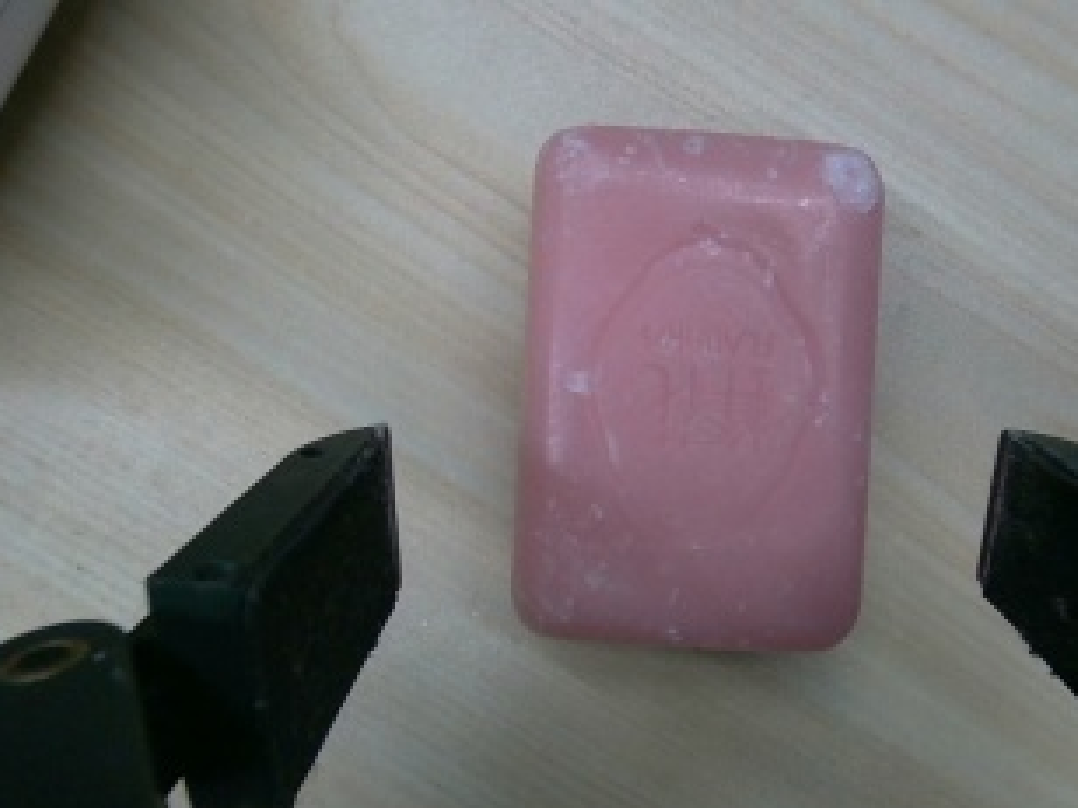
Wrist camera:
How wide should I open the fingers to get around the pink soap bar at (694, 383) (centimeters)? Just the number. 5.2
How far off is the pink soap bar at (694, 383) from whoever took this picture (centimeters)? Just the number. 11.4
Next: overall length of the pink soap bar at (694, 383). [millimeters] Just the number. 77
